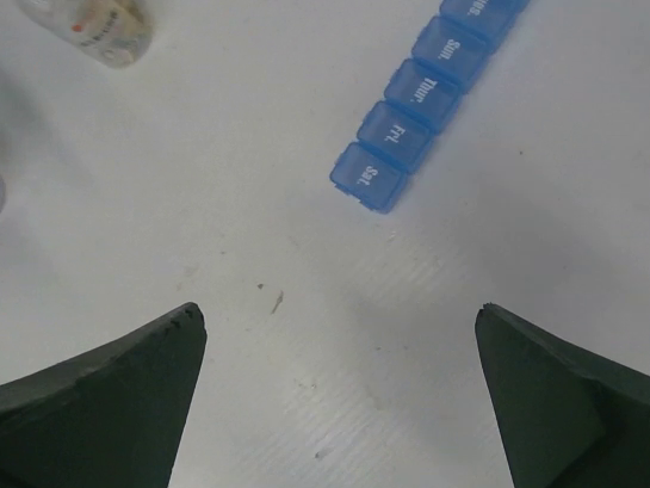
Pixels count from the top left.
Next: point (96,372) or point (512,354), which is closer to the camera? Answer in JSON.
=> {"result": "point (96,372)"}
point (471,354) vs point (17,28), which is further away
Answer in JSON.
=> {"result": "point (17,28)"}
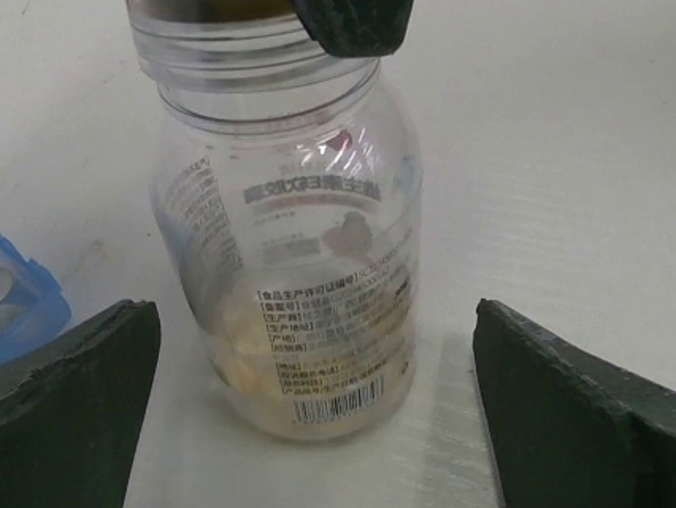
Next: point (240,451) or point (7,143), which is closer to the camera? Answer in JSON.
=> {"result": "point (240,451)"}
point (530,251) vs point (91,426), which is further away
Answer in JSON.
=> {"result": "point (530,251)"}
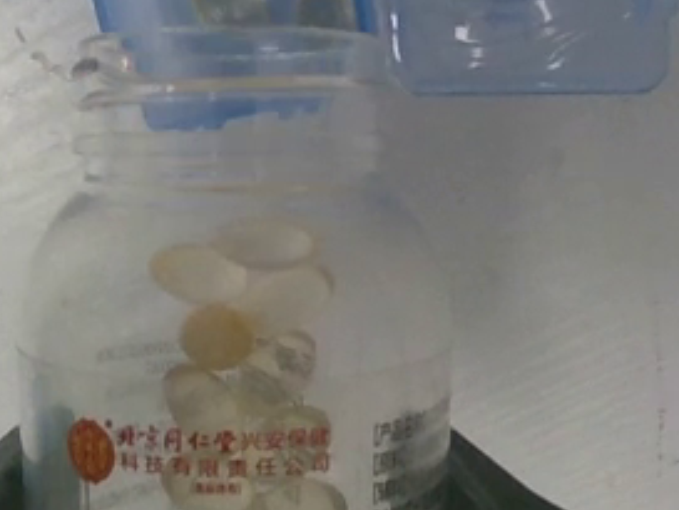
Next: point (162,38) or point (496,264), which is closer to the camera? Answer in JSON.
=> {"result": "point (162,38)"}
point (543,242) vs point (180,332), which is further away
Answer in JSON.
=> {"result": "point (543,242)"}
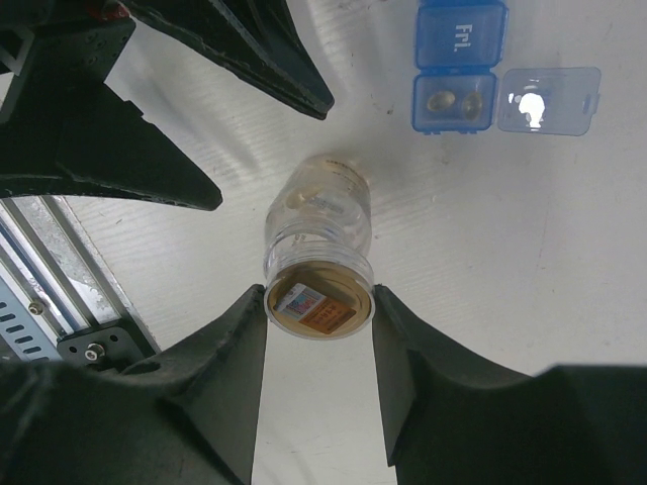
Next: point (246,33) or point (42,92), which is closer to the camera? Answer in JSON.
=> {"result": "point (246,33)"}
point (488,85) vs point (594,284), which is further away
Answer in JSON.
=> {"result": "point (594,284)"}
